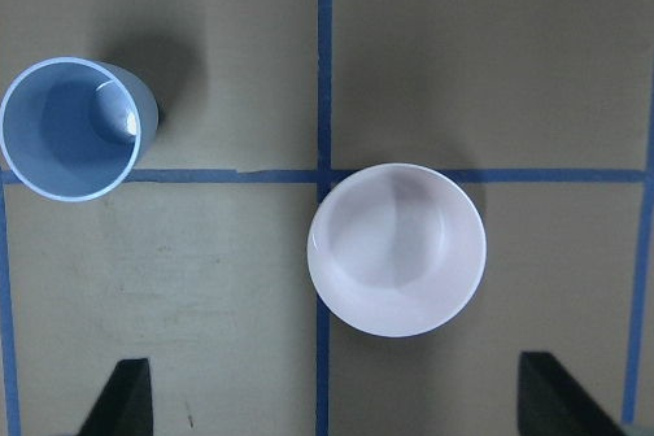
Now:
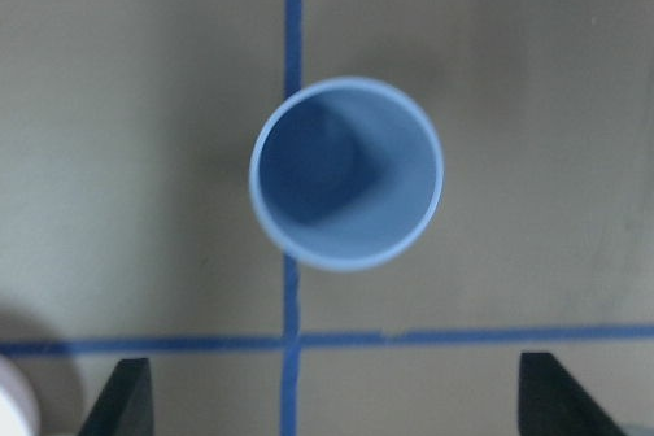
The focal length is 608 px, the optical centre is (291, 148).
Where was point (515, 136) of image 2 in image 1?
out of view
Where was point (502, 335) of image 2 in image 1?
out of view
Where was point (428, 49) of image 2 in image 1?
out of view
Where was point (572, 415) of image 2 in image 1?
on the gripper
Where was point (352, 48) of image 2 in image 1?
out of view
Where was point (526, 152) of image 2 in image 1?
out of view
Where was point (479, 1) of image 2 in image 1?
out of view
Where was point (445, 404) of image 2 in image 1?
out of view
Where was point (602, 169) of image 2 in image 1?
out of view
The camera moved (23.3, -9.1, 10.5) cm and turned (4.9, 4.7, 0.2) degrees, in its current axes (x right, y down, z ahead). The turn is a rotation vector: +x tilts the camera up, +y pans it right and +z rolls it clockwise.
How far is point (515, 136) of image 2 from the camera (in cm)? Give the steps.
Match in image 1: out of view, so can't triangulate
Depth ~ 35.7 cm
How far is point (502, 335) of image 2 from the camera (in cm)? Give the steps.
Match in image 1: out of view, so can't triangulate
Depth ~ 37.4 cm
